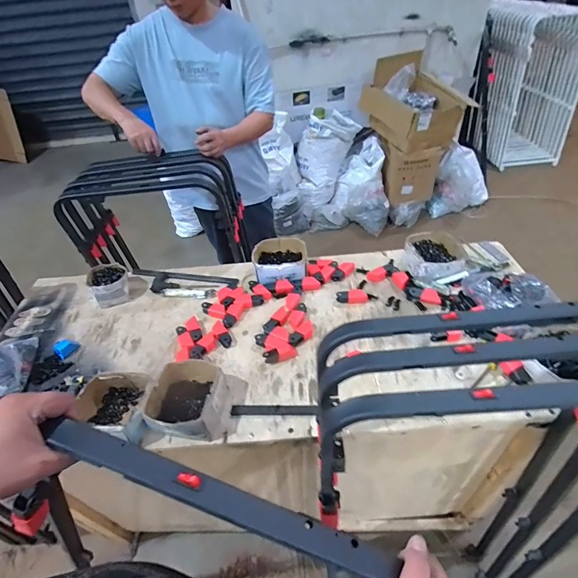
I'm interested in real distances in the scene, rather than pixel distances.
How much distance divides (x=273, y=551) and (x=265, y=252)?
1031mm

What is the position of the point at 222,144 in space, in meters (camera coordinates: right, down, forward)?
(-0.217, -0.468, 1.157)

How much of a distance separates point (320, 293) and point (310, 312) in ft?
0.287

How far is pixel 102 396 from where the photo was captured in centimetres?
82.9

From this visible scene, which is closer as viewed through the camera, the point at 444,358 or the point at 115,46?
the point at 444,358

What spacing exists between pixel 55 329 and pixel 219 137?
774 mm

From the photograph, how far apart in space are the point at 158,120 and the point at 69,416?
1174 millimetres

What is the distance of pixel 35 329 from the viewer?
1086 millimetres

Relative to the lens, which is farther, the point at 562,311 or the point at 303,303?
the point at 303,303

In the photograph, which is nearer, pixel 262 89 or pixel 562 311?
pixel 562 311

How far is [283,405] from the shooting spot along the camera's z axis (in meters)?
0.806

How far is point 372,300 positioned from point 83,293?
3.013ft

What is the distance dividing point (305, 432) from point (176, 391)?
322mm

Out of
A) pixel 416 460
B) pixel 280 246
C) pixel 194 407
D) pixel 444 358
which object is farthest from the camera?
pixel 280 246

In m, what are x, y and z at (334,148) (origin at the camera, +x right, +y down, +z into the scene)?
(0.345, -1.075, 2.731)

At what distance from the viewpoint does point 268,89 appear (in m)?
1.279

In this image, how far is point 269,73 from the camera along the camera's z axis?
1.242m

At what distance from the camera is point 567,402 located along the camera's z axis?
42.8 centimetres

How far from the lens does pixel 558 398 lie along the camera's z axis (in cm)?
43.1

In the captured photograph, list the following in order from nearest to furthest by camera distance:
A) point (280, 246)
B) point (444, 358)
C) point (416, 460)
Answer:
point (444, 358), point (416, 460), point (280, 246)

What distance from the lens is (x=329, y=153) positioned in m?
2.734

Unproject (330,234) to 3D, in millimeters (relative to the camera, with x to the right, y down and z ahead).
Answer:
(316, -414, 2701)

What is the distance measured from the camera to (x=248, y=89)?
1254mm
